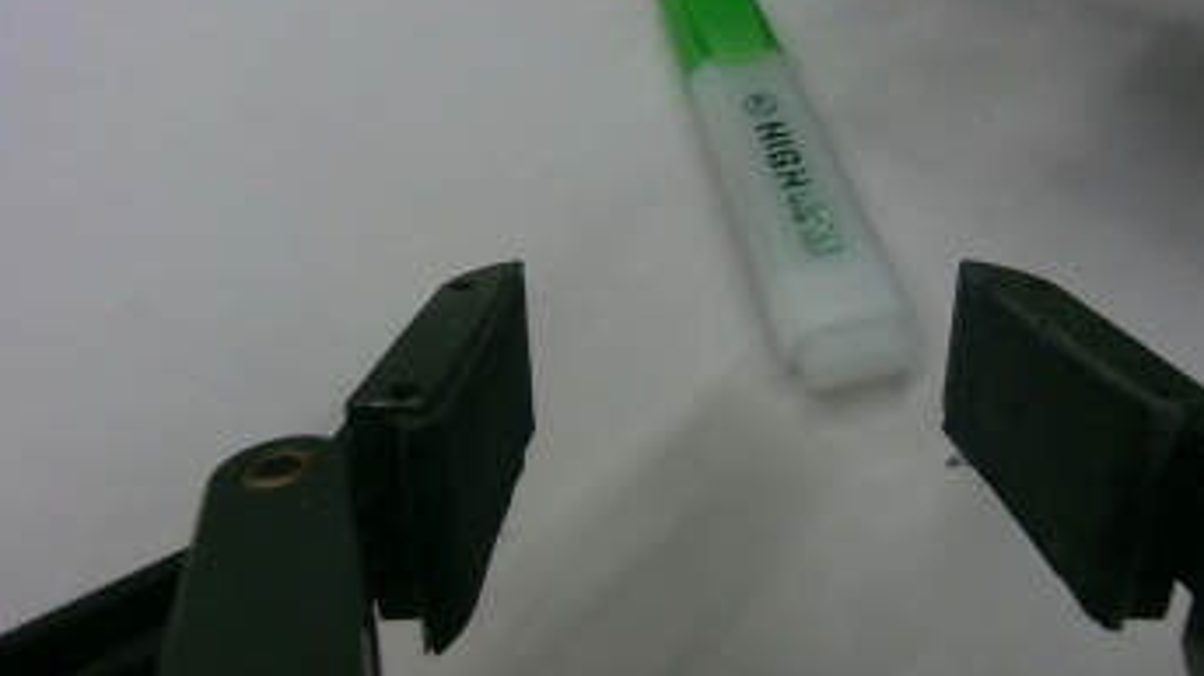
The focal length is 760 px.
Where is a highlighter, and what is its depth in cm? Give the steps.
Location: (789, 232)
Endpoints: (724, 193), (833, 155)
Span in pixels = √((833 - 724)² + (193 - 155)²) = 115 px
Physical span ≈ 2.5 cm
Distance from the camera = focal length · physical span / span in pixels = 760 · 2.5 / 115 = 16.5 cm
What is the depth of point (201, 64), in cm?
20.2
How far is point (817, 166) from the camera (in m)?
0.165
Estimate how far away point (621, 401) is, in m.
0.145
